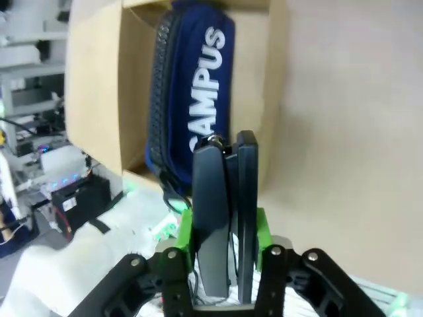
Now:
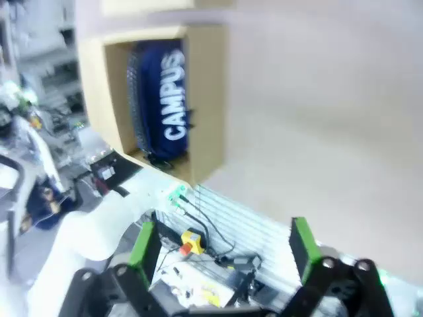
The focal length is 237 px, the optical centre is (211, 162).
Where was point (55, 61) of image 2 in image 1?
[28, 73]
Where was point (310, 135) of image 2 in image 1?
[387, 152]
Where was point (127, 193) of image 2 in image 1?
[107, 228]
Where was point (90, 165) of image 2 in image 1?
[51, 193]
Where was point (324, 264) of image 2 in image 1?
on the gripper
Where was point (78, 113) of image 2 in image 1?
[43, 136]
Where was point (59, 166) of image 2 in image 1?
[17, 190]
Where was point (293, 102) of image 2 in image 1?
[372, 112]
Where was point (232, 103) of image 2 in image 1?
[294, 110]
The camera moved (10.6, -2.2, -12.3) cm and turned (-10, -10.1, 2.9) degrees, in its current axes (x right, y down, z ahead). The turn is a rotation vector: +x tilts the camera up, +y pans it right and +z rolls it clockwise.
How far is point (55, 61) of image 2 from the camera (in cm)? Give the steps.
In image 1: (28, 73)
Lens distortion: too large to triangulate
Depth: about 166.1 cm
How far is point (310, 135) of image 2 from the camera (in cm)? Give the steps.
In image 1: (387, 152)
Lens distortion: too large to triangulate
Depth: about 30.2 cm
